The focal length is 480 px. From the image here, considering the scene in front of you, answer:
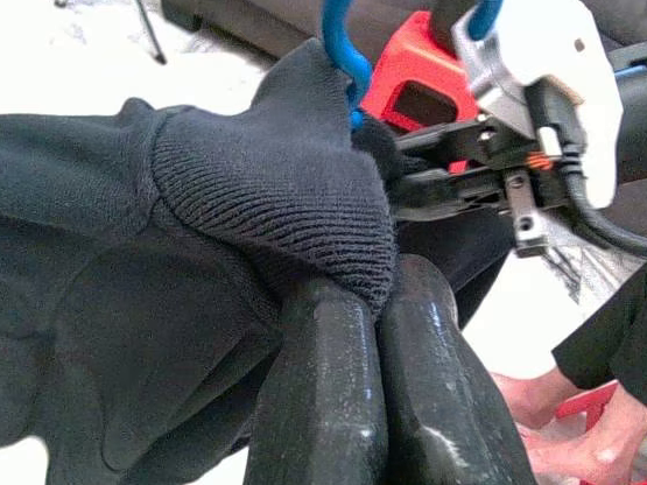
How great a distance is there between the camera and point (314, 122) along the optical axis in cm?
12.0

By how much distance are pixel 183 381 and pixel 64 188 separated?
62 mm

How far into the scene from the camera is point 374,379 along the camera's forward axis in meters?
0.06

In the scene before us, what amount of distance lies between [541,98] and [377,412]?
5.47 inches

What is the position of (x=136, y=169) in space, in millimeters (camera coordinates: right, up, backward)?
(-43, 17, -108)

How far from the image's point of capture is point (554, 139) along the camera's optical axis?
0.503 ft

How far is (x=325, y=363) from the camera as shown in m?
0.06

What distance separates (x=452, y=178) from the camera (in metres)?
0.20

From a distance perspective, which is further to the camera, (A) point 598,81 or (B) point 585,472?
(B) point 585,472

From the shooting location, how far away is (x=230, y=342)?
0.11m

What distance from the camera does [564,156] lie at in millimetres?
157

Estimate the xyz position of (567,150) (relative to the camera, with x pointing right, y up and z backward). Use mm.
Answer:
(82, 31, -157)

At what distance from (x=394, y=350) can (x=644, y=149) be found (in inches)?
7.42

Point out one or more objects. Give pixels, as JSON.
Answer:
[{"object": "blue hook", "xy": [342, 43]}]

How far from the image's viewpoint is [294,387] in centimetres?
6.1

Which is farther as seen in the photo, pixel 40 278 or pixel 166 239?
pixel 40 278

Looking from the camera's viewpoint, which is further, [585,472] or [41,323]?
[585,472]

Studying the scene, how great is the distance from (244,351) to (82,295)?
5.5cm
